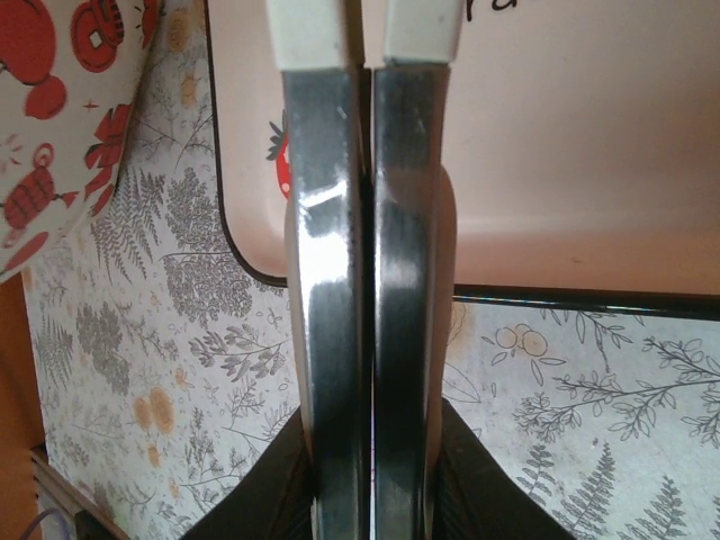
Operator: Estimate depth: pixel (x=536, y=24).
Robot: 14.1 cm
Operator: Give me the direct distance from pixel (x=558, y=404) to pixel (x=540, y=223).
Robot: 6.4 cm
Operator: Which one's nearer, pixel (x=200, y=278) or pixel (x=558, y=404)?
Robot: pixel (x=558, y=404)
